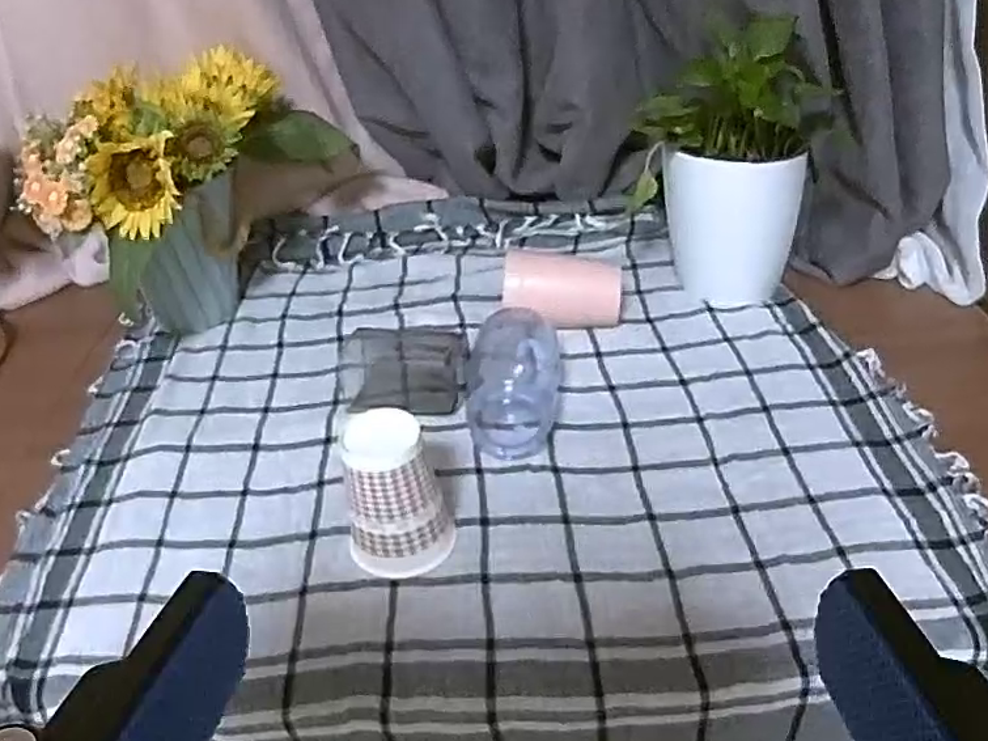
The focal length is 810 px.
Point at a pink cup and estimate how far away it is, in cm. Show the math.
Pixel: (572, 291)
Edge pixels: (504, 284), (620, 298)
Size in the image = √((620 − 504)² + (298 − 284)²) = 117 px
True size ≈ 10.4 cm
Distance = focal length × true size / size in the image = 810 × 10.4 / 117 = 72.0 cm
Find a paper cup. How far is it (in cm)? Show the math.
Pixel: (390, 486)
Edge pixels: (389, 408), (407, 576)
Size in the image = √((407 − 389)² + (576 − 408)²) = 169 px
True size ≈ 10.9 cm
Distance = focal length × true size / size in the image = 810 × 10.9 / 169 = 52.2 cm
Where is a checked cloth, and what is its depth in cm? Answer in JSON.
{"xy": [609, 651], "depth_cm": 44.8}
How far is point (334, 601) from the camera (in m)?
0.49
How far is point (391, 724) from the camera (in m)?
0.42
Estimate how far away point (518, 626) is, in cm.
46.8
